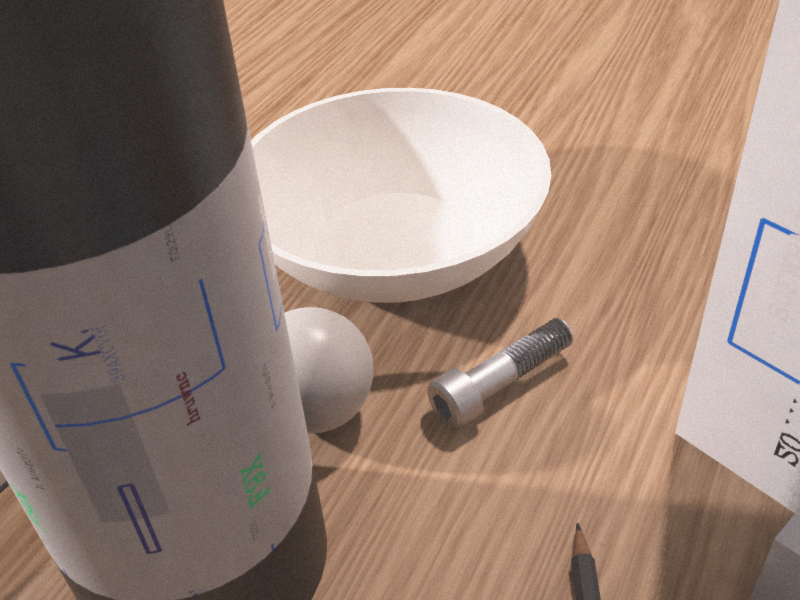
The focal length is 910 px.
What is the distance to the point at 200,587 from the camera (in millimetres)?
228

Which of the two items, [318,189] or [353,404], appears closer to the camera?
[353,404]

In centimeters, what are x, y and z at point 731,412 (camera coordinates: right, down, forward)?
(10.3, 3.5, 28.2)

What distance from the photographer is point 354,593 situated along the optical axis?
10.70 inches

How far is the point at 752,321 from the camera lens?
257 mm

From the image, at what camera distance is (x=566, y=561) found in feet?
0.905

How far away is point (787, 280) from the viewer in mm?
241

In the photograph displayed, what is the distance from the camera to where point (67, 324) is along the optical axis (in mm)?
164

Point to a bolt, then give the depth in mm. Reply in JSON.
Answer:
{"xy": [494, 374], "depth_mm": 314}

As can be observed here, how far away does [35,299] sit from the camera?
0.520 feet

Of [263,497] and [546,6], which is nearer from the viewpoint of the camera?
[263,497]

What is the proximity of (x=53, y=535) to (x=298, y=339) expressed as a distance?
10.0cm

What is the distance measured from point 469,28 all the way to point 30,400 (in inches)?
16.30

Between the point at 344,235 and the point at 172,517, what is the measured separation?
0.201m

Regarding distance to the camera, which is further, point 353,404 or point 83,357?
point 353,404

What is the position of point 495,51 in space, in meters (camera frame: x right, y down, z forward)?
(0.054, -0.140, 0.511)

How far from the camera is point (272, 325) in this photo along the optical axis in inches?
8.11

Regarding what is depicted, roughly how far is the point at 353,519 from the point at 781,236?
153mm
